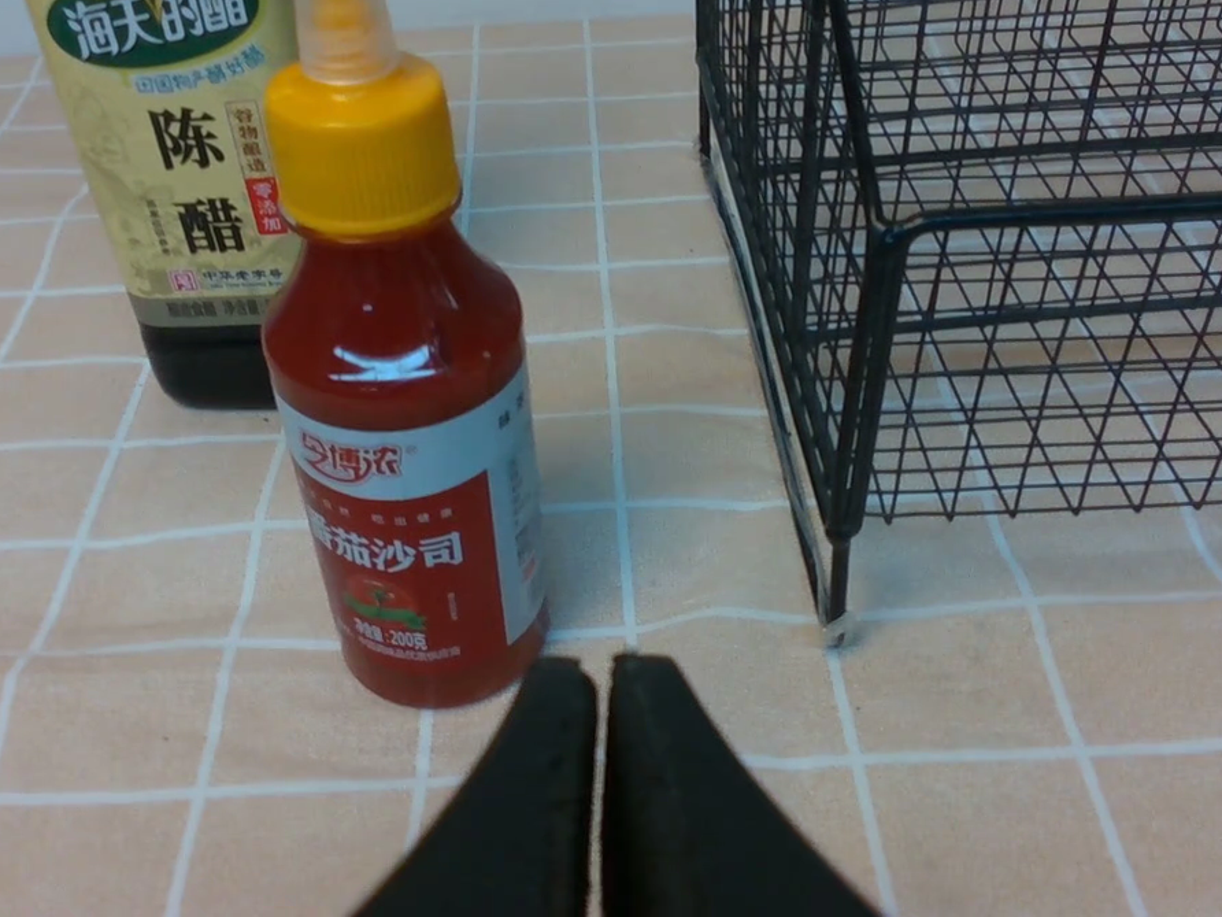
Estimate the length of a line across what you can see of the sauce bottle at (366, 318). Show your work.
Physical size ~ 4.8 cm
Endpoints: (263, 329), (519, 303)
Size in the image = sqrt((519 - 263)**2 + (329 - 303)**2) = 257 px
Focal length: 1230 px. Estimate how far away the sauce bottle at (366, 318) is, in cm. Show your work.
Distance from the camera = focal length * physical size / size in the image = 1230 * 4.8 / 257 = 23.0 cm
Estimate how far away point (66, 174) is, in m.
0.481
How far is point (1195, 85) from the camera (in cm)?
48.9
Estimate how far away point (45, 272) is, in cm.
43.0
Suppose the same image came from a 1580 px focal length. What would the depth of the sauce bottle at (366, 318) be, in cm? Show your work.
Distance from the camera = focal length * physical size / size in the image = 1580 * 4.8 / 257 = 29.5 cm
